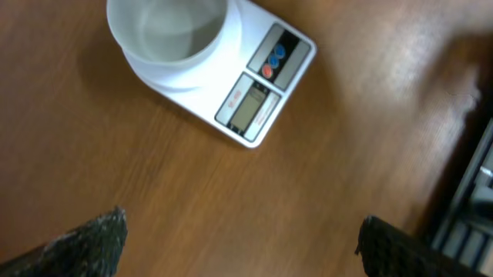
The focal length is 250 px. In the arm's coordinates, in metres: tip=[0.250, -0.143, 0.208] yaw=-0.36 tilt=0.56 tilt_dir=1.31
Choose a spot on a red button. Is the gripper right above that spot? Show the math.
Red button: pixel (266, 69)
Spot straight below the gripper: (256, 183)
Gap right in the picture ≈ 0.011 m
Gap up in the picture ≈ 0.138 m
Picture right, in the arm's axes = (cos(yaw), sin(yaw)) = (cos(-0.36), sin(-0.36)) = (0.936, -0.352)
Picture up, in the arm's axes = (-sin(yaw), cos(yaw)) = (0.352, 0.936)
Move = gap right × picture right + gap up × picture up = 0.011 × (0.936, -0.352) + 0.138 × (0.352, 0.936) = (0.059, 0.125) m
Target = tip + move = (0.250, -0.143) + (0.059, 0.125) = (0.309, -0.018) m
Length of the move = √(0.059² + 0.125²) = 0.138 m
Lined up (within 0.02 m)? 0.138 ≥ 0.02, so no
